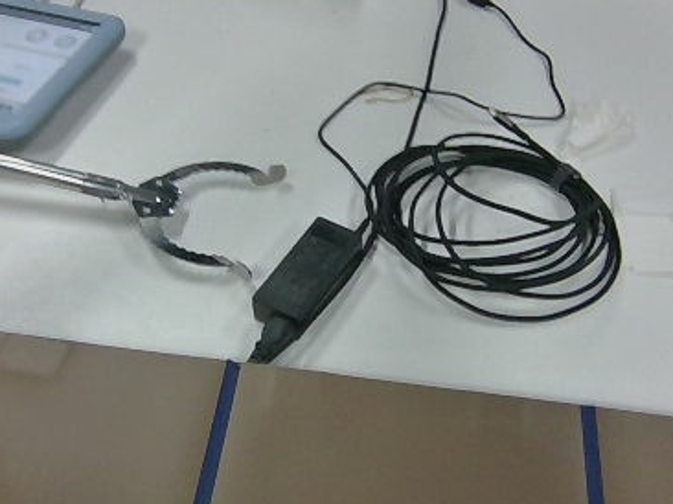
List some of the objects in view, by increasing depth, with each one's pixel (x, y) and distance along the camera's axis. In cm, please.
- black power adapter: [328, 254]; 70.2 cm
- coiled black cable: [552, 269]; 72.3 cm

